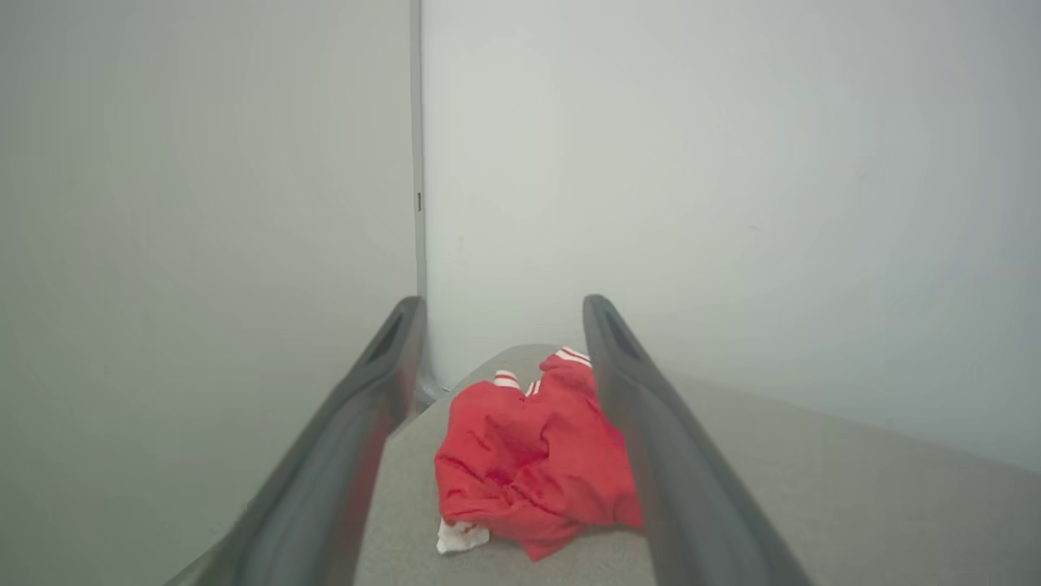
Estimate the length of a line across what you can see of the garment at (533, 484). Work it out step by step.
Actual span ≈ 16.2 cm
Opposite edges: (498, 373), (554, 550)
Span in the image = sqrt((554 - 498)^2 + (550 - 373)^2) = 186 px
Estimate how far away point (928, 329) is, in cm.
48.6
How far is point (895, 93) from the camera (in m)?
0.447
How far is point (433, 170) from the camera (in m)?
0.790
